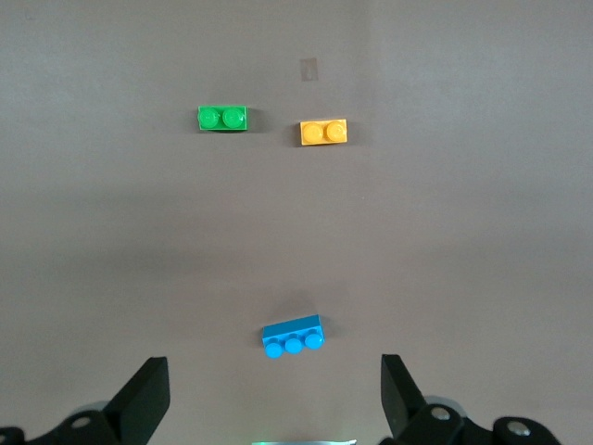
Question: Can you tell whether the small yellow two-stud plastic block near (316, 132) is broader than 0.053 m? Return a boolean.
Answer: false

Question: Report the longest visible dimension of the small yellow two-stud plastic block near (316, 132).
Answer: 0.062 m

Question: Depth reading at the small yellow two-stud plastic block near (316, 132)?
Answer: 0.483 m

